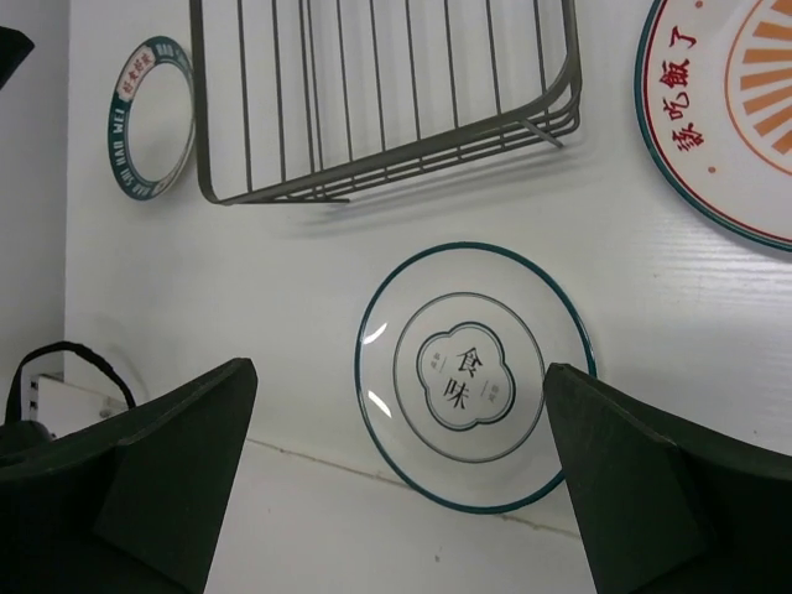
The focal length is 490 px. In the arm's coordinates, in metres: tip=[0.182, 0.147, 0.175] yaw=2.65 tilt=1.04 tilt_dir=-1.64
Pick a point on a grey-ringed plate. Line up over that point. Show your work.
Grey-ringed plate: at (470, 371)
Where the gripper would land: (571, 348)
Gap right in the picture ≈ -0.070 m
Gap up in the picture ≈ -0.018 m
Picture right, in the arm's axes = (cos(yaw), sin(yaw)) = (cos(2.65), sin(2.65)) = (-0.882, 0.472)
Picture up, in the arm's axes = (-sin(yaw), cos(yaw)) = (-0.472, -0.882)
Move = gap right * picture right + gap up * picture up = -0.070 * (-0.882, 0.472) + (-0.018) * (-0.472, -0.882) = (0.070, -0.017) m
Goal = tip + move = (0.182, 0.147) + (0.070, -0.017) = (0.252, 0.130) m
Distance to move = sqrt(0.070^2 + (-0.017)^2) = 0.072 m
Lined up already (within 0.02 m)? 0.072 >= 0.02, so no
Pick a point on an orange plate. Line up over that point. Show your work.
Orange plate: at (730, 111)
Where the gripper would land: (571, 348)
Gap right in the picture ≈ 0.088 m
Gap up in the picture ≈ 0.126 m
Picture right, in the arm's axes = (cos(yaw), sin(yaw)) = (cos(2.65), sin(2.65)) = (-0.882, 0.472)
Picture up, in the arm's axes = (-sin(yaw), cos(yaw)) = (-0.472, -0.882)
Move = gap right * picture right + gap up * picture up = 0.088 * (-0.882, 0.472) + 0.126 * (-0.472, -0.882) = (-0.137, -0.070) m
Goal = tip + move = (0.182, 0.147) + (-0.137, -0.070) = (0.045, 0.077) m
Distance to move = sqrt((-0.137)^2 + (-0.070)^2) = 0.154 m
Lined up already (within 0.02 m)? 0.154 >= 0.02, so no
